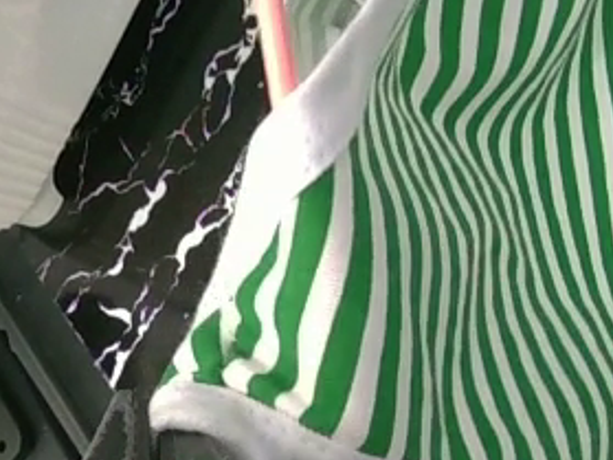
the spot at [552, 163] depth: 28.9 cm
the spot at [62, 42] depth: 37.7 cm
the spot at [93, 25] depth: 38.7 cm
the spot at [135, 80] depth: 42.6 cm
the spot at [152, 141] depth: 41.0 cm
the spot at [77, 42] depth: 38.4 cm
